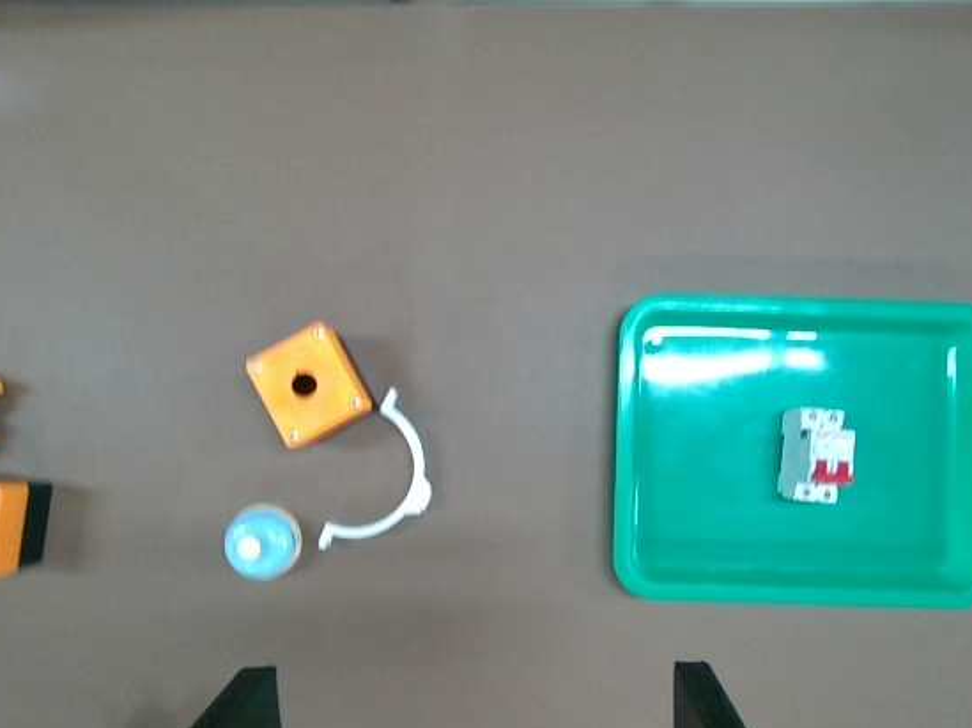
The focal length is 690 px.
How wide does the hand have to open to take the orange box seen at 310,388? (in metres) 0.078
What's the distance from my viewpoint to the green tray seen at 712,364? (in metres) 0.616
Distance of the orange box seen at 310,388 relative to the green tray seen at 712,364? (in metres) 0.350
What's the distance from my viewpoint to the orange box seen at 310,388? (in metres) 0.564
